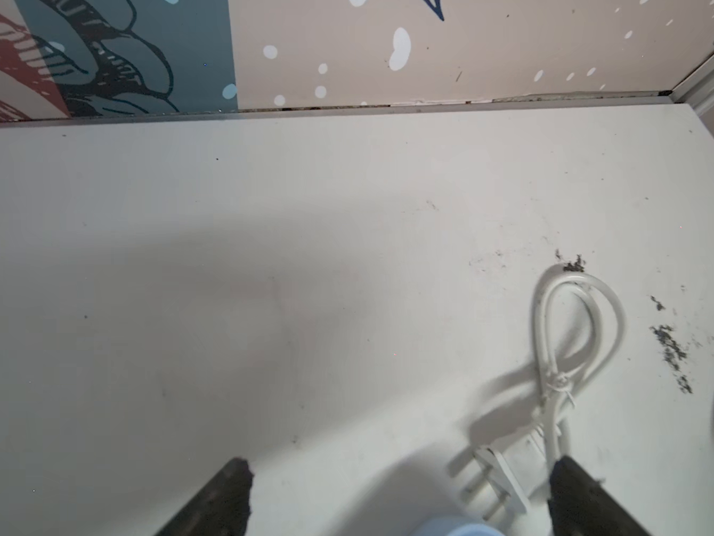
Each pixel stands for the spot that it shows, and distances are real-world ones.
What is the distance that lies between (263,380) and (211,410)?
0.073ft

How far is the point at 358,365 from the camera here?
18.1 centimetres

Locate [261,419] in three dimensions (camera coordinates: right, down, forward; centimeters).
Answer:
(-4.0, 6.1, 16.1)

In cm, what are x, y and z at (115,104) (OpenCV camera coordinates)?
(-13.6, -8.8, 22.4)

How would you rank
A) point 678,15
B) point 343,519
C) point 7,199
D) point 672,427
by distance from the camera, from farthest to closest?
point 678,15, point 672,427, point 7,199, point 343,519

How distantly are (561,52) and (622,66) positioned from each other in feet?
0.37

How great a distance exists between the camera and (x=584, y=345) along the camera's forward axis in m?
0.22

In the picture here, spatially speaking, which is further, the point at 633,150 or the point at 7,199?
the point at 633,150

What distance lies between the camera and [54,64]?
0.654 ft

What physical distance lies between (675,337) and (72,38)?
16.12 inches

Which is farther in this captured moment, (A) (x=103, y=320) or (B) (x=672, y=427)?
(B) (x=672, y=427)

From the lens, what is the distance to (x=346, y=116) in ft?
0.81

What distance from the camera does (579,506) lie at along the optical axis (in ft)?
0.24

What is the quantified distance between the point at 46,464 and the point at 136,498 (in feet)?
0.10

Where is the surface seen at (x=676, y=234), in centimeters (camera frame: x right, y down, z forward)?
(29.1, -2.9, 29.4)

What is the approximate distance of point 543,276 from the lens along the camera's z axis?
23.4 cm

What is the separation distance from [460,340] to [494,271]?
0.05 m

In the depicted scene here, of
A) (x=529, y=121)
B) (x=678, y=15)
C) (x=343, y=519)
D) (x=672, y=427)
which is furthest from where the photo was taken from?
(x=678, y=15)

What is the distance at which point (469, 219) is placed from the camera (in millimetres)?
238

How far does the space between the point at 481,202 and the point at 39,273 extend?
23.8 cm

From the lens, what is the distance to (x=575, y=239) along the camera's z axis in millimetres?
257

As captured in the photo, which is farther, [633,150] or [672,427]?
[633,150]

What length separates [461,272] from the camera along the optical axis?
0.718ft
